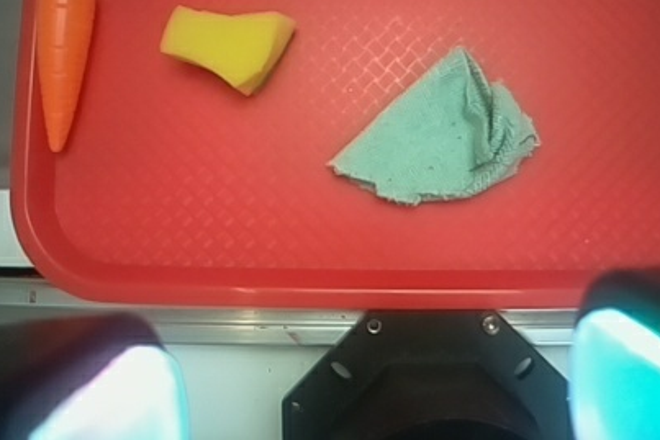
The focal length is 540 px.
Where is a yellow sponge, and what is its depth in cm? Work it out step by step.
Location: (228, 44)
Edges: (176, 9), (277, 62)
Apparent span = √((277 − 176)² + (62 − 9)²) = 114 px
Real span ≈ 5.7 cm
Depth = focal length × real span ÷ apparent span = 540 × 5.7 ÷ 114 = 27.0 cm
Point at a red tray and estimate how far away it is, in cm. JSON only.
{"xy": [377, 282], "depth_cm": 28.1}
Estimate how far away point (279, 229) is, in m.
0.288
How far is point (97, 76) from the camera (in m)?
0.292
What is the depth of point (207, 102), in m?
0.293
